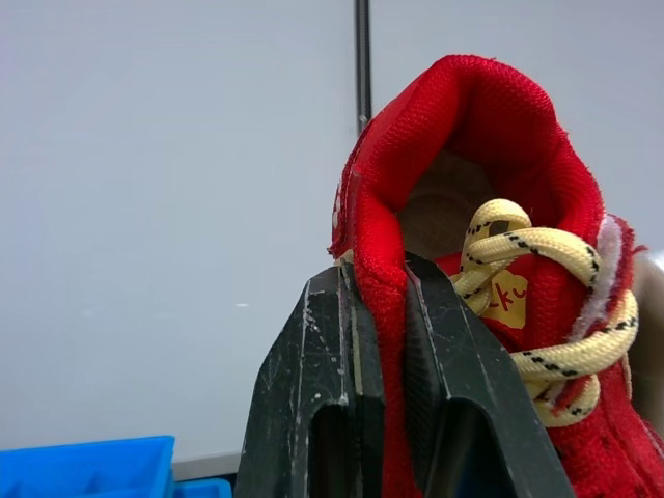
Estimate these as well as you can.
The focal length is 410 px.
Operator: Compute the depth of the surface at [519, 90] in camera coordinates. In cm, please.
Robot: 8.2
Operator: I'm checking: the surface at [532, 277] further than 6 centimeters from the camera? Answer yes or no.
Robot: Yes.
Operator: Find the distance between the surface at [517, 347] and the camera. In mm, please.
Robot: 81
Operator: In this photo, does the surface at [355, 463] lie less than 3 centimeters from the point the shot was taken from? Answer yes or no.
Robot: No.
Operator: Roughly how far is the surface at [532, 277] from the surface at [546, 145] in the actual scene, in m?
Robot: 0.029
